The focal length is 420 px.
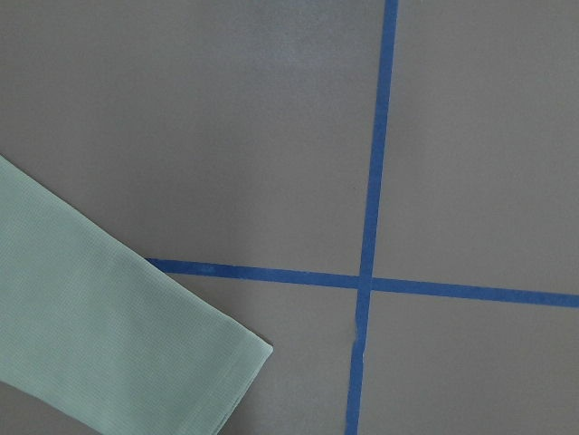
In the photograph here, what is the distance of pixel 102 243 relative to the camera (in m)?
0.315

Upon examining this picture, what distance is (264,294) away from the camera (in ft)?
1.047

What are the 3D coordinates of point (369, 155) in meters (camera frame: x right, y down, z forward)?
(0.060, -0.046, 0.320)

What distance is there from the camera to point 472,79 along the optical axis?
321 mm

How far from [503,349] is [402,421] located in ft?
0.315

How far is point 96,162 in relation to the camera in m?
0.317

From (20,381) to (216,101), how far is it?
25.9cm

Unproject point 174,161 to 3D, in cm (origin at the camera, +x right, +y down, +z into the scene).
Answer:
(-8.9, -4.1, 31.8)

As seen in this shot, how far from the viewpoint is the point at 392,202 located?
32.0 cm

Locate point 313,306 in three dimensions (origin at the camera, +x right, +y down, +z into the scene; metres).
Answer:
(0.017, 0.069, 0.320)

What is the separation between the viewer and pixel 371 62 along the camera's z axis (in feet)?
1.049

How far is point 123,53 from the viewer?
12.49 inches

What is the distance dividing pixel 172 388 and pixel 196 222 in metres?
0.127

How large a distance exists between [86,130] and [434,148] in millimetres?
265

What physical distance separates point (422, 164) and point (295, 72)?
119 mm

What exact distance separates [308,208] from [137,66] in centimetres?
16.9

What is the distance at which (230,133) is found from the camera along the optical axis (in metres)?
0.318

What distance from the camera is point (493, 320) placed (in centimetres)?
32.2
